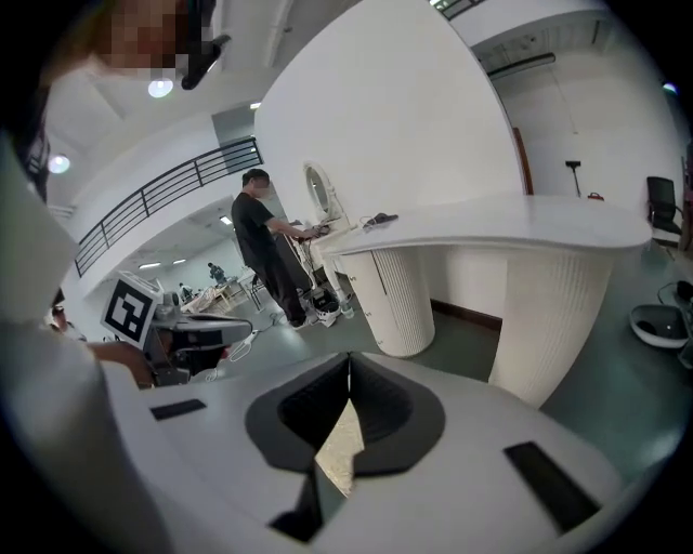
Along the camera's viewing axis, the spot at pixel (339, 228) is 154.7 centimetres out.
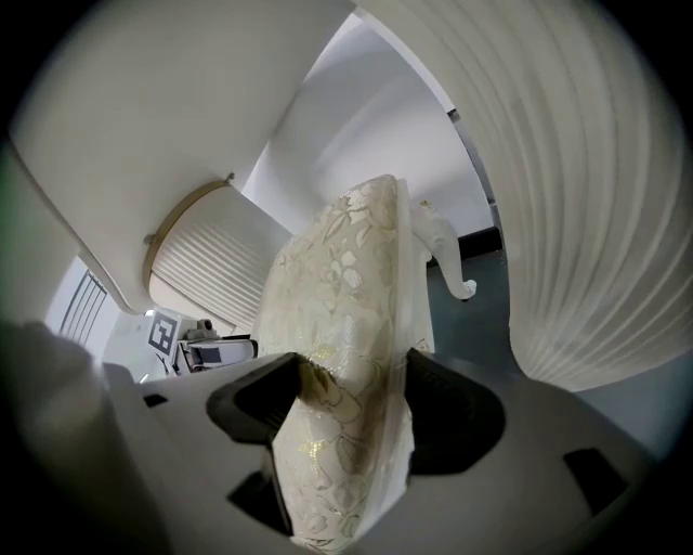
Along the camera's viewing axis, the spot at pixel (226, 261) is 27.3 centimetres out.
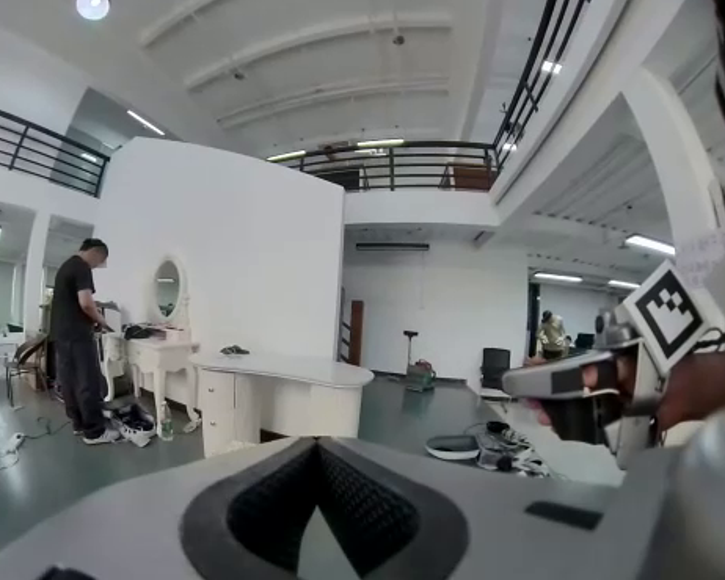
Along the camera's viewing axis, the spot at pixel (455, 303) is 419.0 centimetres out.
